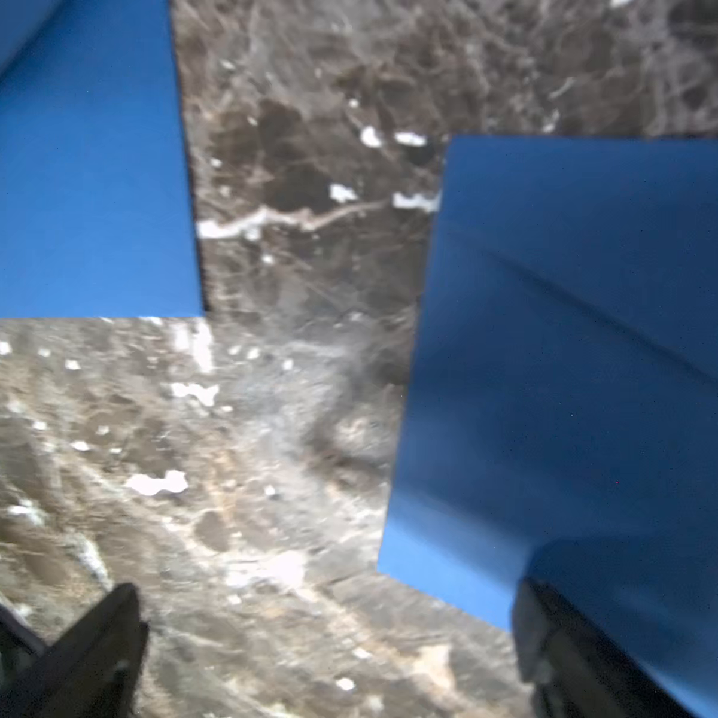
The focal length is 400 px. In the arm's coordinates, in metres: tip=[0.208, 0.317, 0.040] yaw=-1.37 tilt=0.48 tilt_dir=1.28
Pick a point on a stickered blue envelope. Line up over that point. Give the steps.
Stickered blue envelope: pixel (659, 372)
Where the gripper would land: (369, 528)
Gap right in the picture ≈ 0.061 m
Gap up in the picture ≈ 0.052 m
Picture right, in the arm's axes = (cos(yaw), sin(yaw)) = (cos(-1.37), sin(-1.37)) = (0.199, -0.980)
Picture up, in the arm's axes = (-sin(yaw), cos(yaw)) = (0.980, 0.199)
Move = gap right · picture right + gap up · picture up = 0.061 · (0.199, -0.980) + 0.052 · (0.980, 0.199) = (0.063, -0.049) m
Goal = tip + move = (0.208, 0.317) + (0.063, -0.049) = (0.271, 0.268) m
Length of the move = √(0.063² + (-0.049)²) = 0.080 m
Already lined up (within 0.02 m)? 0.080 ≥ 0.02, so no
